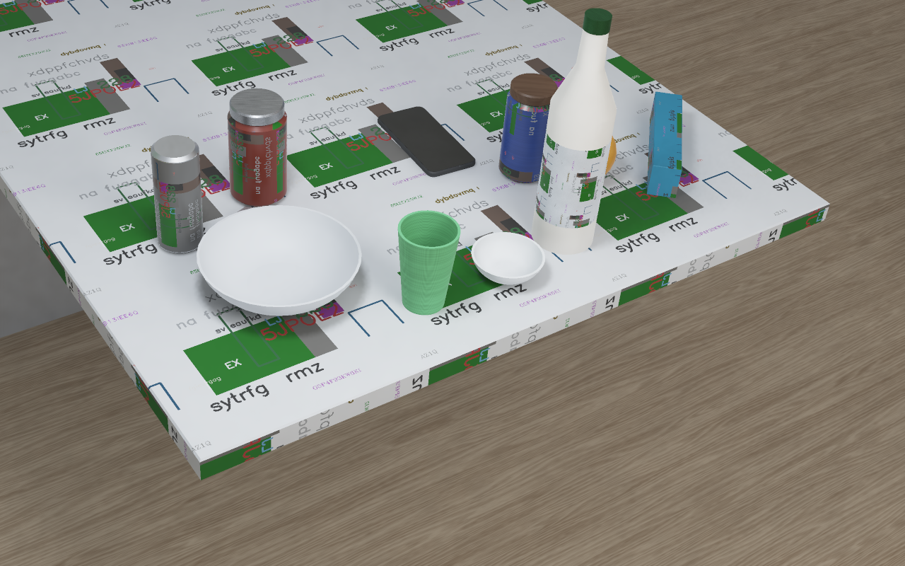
Prompt: Range to the spot at (158, 531)? [m]
Response: ~2.07 metres

Prompt: What distance separates the bottle at (576, 146) from the jar at (525, 126)? [m]
Response: ~0.16 metres

Prompt: From where this photo was taken, how far away is the bottle at (576, 146)? [m]
Response: ~1.48 metres

Prompt: Please report how much more distance separates the camera from the spot at (571, 33) than from the box at (665, 145). [m]
Response: ~0.31 metres

Prompt: Compare the depth of the spot at (582, 239) and the spot at (722, 24). Which is farther?
Response: the spot at (722, 24)

Prompt: How far does the box at (665, 145) sit from the bowl at (278, 259)? [m]
Response: ~0.53 metres

Prompt: Say the depth of the bowl at (278, 259). [m]
Response: ~1.53 metres

